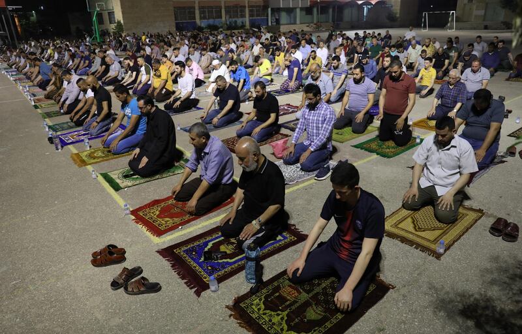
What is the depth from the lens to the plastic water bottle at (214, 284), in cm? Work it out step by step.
Opposite edges: (212, 275), (214, 292)
Actual size across the line of sight ~ 20.0 cm
Size in pixels = sqrt((214 - 212)**2 + (292 - 275)**2) = 17 px
Focal length ~ 360 px
Depth = focal length * actual size / size in pixels = 360 * 20.0 / 17 = 423.5 cm
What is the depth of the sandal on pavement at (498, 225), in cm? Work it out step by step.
Opposite edges: (503, 217), (493, 235)
Actual size across the line of sight ~ 28.8 cm
Size in pixels = sqrt((503 - 493)**2 + (235 - 217)**2) = 21 px
Depth = focal length * actual size / size in pixels = 360 * 28.8 / 21 = 493.7 cm
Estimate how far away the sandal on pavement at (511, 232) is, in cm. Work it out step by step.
Opposite edges: (510, 222), (510, 242)
Actual size across the line of sight ~ 28.2 cm
Size in pixels = 242 - 222 = 20 px
Depth = focal length * actual size / size in pixels = 360 * 28.2 / 20 = 507.6 cm
